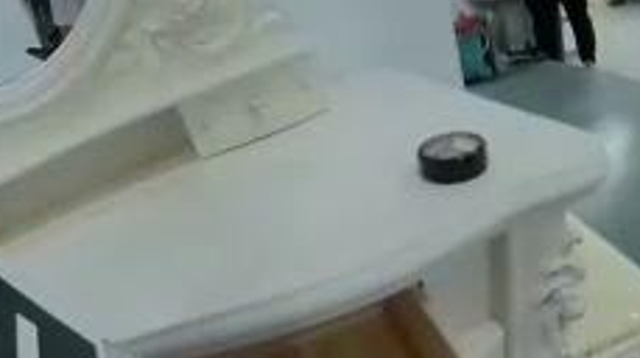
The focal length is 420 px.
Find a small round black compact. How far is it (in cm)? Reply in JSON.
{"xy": [454, 160], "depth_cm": 26.6}
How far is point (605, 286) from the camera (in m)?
0.536
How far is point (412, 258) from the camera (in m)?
0.238
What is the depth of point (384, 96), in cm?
48.2
